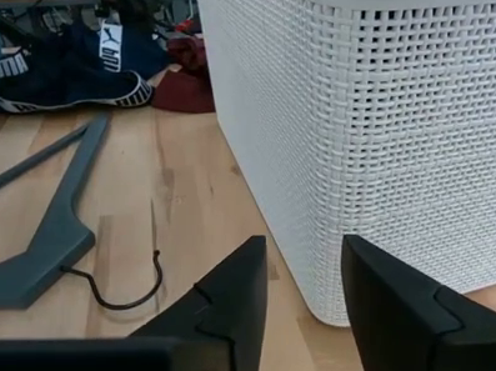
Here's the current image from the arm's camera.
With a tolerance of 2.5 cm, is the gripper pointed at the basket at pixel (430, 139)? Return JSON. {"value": false}
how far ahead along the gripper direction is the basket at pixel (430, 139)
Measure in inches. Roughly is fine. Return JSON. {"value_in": 3}
